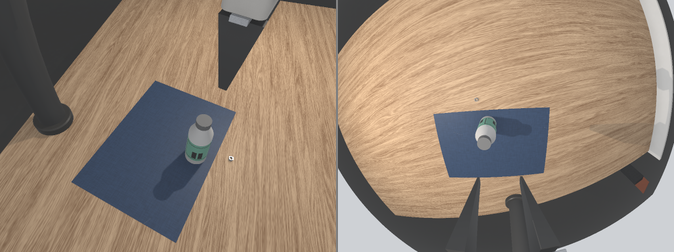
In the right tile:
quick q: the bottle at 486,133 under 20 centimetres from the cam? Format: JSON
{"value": false}
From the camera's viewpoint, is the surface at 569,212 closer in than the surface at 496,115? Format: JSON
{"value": false}
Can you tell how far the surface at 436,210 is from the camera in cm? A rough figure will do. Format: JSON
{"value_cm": 55}
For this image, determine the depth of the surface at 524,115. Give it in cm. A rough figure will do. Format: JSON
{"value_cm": 41}
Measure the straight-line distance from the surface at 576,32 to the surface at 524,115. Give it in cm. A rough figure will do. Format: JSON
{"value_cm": 32}
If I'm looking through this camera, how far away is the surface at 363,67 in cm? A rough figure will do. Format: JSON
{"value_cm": 30}
